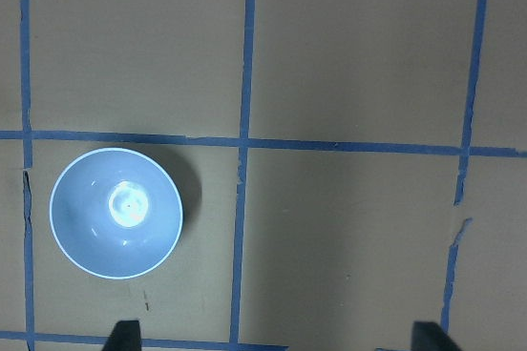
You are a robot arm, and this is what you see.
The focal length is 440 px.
Relative to the camera, the blue bowl sits at a depth of 50.1 cm.
Measured across, the blue bowl comes to 13.4 cm.
